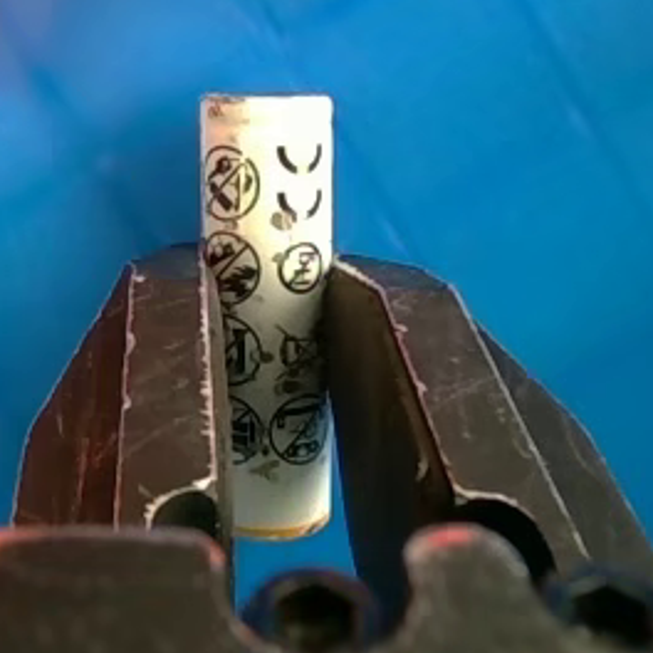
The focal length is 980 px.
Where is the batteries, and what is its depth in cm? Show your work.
Pixel: (268, 223)
Endpoints: (268, 97), (268, 540)
Apparent size = 540 - 97 = 443 px
True size ≈ 4.9 cm
Depth = focal length · true size / apparent size = 980 · 4.9 / 443 = 10.8 cm
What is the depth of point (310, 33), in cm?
11.5
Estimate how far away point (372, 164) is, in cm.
11.8
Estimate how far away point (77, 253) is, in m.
0.116
